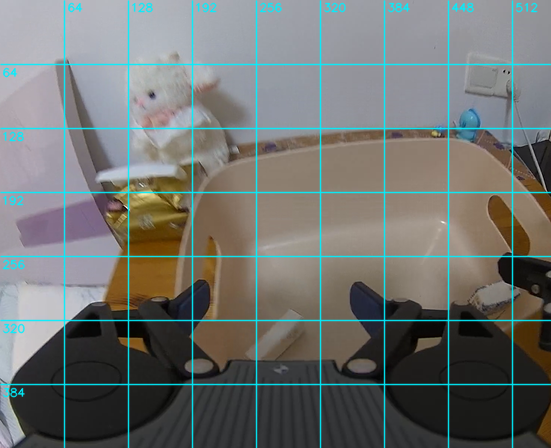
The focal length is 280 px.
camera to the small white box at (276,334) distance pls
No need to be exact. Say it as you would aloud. twenty-three centimetres
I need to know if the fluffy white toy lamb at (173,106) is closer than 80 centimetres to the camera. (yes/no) yes
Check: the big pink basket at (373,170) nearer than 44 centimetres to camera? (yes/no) yes
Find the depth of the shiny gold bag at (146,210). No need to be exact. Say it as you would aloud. thirty-five centimetres
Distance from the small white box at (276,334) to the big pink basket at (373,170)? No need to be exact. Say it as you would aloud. nineteen centimetres
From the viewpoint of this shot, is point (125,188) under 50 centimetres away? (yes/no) yes
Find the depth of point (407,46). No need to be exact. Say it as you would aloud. thirty-nine centimetres
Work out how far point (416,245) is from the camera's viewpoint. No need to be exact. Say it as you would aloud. thirty centimetres
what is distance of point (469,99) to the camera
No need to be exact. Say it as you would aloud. forty-five centimetres
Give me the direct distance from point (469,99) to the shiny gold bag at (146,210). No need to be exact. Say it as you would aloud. sixty-six centimetres
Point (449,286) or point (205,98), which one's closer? point (449,286)
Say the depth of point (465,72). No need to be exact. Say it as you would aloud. forty-one centimetres
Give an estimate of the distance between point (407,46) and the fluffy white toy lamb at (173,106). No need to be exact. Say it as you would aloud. forty-two centimetres
